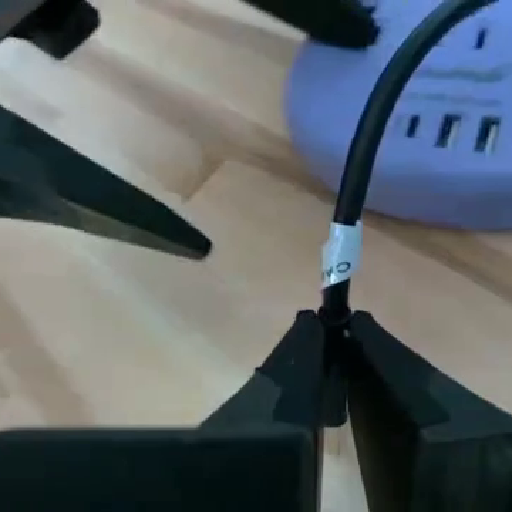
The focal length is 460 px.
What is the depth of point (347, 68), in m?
0.15
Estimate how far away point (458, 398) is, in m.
0.07
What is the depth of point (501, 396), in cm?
12.0
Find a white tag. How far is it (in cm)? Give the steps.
Position in the image: (343, 243)
Endpoints: (340, 281), (343, 225)
Apparent span = √((343 − 340)² + (281 − 225)²) = 56 px
Actual span ≈ 1.2 cm
Distance = focal length × actual span / apparent span = 460 × 1.2 / 56 = 9.9 cm
